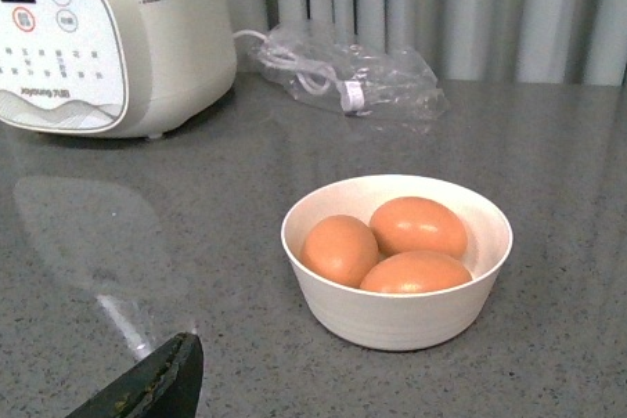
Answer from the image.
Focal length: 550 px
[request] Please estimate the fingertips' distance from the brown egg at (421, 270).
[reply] 15.8 centimeters.
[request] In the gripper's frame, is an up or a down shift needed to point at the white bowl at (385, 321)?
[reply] Down.
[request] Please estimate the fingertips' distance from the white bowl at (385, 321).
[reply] 15.1 centimeters.
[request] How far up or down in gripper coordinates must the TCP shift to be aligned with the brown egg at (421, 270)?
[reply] Down by 7.6 centimeters.
